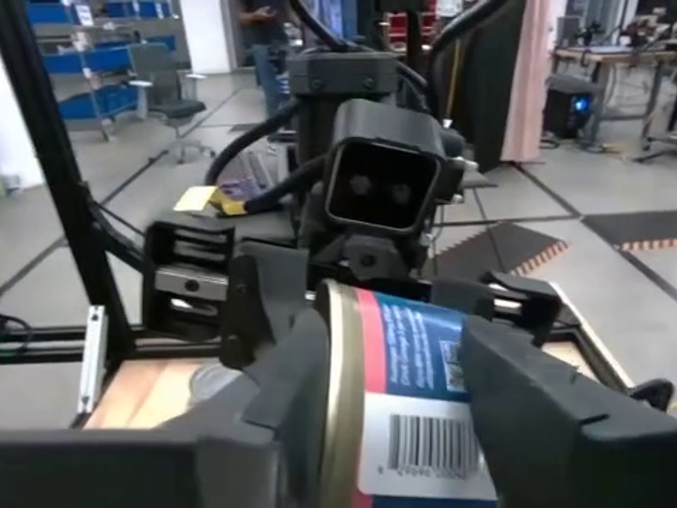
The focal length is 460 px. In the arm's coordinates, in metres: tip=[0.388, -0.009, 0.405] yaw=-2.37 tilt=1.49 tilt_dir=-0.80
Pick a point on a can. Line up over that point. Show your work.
Can: pixel (404, 457)
Going straight down, the gripper lands at: (396, 334)
Gap right in the picture ~ -0.001 m
Gap up in the picture ~ -0.027 m
Picture right, in the arm's axes = (cos(yaw), sin(yaw)) = (cos(-2.37), sin(-2.37)) = (-0.717, -0.697)
Picture up, in the arm's axes = (-sin(yaw), cos(yaw)) = (0.697, -0.717)
Move = gap right * picture right + gap up * picture up = -0.001 * (-0.717, -0.697) + (-0.027) * (0.697, -0.717) = (-0.018, 0.020) m
Target = tip + move = (0.388, -0.009) + (-0.018, 0.020) = (0.370, 0.011) m
Length of the move = sqrt((-0.018)**2 + 0.020**2) = 0.027 m
Already lined up (within 0.02 m)? 0.027 >= 0.02, so no
